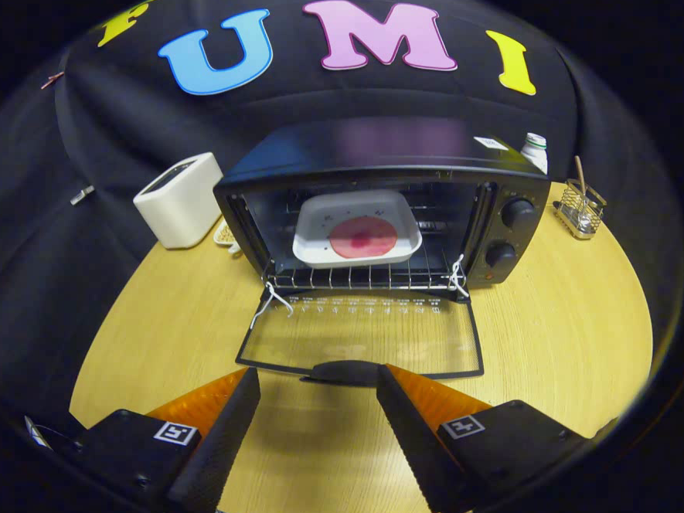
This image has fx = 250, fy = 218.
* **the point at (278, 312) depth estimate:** 32.5 cm
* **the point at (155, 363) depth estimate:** 26.6 cm
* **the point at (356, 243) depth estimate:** 28.7 cm
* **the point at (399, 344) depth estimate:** 27.4 cm
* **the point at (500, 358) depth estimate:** 23.7 cm
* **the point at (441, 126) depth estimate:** 28.1 cm
